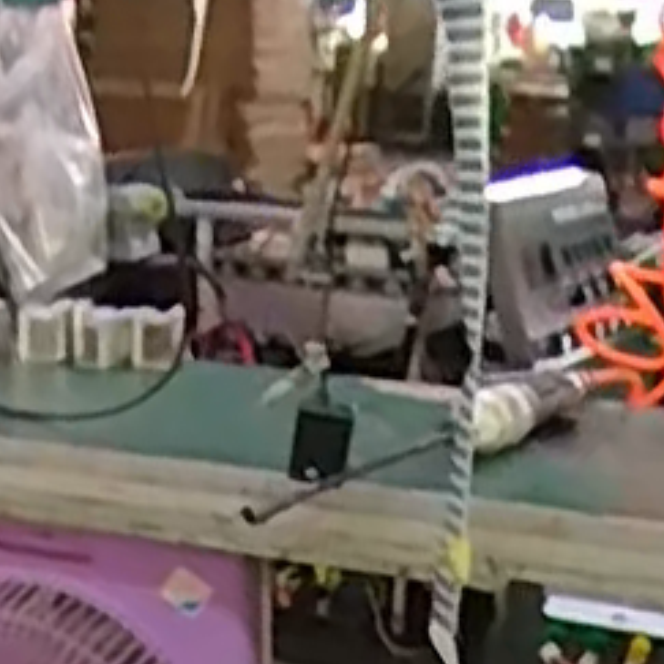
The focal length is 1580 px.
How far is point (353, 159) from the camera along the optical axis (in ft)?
5.542

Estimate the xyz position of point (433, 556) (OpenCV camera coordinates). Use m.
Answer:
(0.064, 0.142, 1.000)

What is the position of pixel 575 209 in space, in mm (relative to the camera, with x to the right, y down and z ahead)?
(254, -127, 1687)

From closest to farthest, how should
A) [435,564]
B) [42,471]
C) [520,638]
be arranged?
[520,638], [435,564], [42,471]

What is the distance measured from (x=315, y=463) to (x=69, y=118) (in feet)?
1.862

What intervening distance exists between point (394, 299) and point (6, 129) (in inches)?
19.36

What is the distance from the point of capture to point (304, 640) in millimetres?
1739

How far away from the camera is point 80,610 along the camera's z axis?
1.121 m

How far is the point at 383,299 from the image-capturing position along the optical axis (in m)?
1.733

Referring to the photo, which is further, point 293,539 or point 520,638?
point 293,539

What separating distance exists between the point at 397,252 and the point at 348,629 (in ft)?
1.356

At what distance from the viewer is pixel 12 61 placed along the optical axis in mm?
1433

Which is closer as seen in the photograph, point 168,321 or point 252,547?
point 252,547

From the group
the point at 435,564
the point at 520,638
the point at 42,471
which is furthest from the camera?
the point at 42,471

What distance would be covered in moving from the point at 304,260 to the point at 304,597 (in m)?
0.380

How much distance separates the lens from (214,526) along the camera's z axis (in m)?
1.074

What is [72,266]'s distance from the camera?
1.490 metres

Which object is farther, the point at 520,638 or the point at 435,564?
the point at 435,564

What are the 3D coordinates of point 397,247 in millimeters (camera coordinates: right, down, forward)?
(70, -90, 1713)

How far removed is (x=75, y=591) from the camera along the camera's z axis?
1.125 m

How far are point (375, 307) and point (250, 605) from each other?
2.237 feet

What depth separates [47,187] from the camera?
1.401m

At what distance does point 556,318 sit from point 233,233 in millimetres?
431
